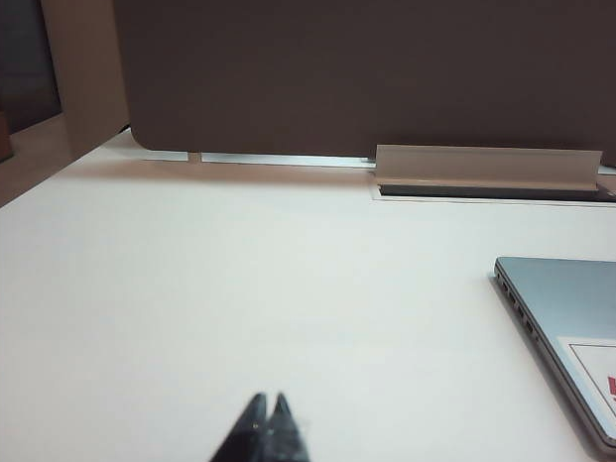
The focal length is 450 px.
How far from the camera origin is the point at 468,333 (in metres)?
0.384

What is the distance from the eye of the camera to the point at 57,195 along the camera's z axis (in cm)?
64.3

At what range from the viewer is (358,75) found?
0.715 meters

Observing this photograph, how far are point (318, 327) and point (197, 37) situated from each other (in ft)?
1.725

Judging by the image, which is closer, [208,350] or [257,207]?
[208,350]

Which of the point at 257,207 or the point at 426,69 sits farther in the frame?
the point at 426,69

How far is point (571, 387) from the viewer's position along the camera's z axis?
310 millimetres

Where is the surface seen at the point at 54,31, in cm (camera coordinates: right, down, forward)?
(-83.0, -65.4, 148.6)

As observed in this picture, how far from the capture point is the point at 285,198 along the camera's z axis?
656 millimetres

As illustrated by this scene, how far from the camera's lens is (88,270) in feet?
1.525

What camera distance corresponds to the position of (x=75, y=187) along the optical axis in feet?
2.207

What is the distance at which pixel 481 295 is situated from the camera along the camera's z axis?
1.437 ft

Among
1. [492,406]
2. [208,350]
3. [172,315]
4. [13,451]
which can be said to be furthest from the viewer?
[172,315]

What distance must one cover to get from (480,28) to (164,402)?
2.170ft

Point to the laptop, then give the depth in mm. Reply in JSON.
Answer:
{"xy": [567, 333], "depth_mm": 355}

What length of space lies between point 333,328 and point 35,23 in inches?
63.04

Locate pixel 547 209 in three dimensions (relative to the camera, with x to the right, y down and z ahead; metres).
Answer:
(0.341, -0.030, 0.640)

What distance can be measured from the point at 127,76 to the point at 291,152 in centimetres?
28.9
